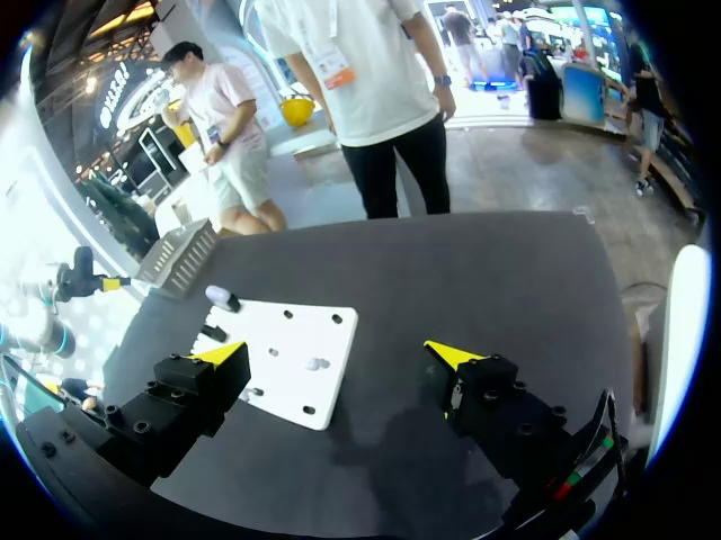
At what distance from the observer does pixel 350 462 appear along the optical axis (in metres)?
0.180

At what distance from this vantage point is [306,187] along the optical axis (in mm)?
2191

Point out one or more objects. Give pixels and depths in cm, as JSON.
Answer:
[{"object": "board", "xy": [287, 359], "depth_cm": 28.8}]

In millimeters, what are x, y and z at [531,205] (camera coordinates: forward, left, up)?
(1109, -1134, 355)

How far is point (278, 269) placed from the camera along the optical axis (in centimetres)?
42.6

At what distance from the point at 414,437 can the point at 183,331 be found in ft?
1.575

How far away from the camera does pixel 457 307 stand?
254 millimetres

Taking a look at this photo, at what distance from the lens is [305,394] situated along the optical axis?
24.6 centimetres

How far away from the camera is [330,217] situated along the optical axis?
1700mm

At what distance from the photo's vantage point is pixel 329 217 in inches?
67.13

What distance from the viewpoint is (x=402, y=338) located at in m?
0.258

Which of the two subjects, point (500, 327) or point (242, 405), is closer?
point (500, 327)

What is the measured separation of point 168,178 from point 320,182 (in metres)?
4.569

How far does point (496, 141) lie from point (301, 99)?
1771 millimetres

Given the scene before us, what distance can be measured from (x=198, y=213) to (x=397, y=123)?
127.1cm

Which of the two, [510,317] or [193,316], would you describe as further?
[193,316]

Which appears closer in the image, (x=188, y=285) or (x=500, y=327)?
(x=500, y=327)

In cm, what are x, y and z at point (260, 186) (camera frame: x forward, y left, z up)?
(121.1, 47.1, 42.4)
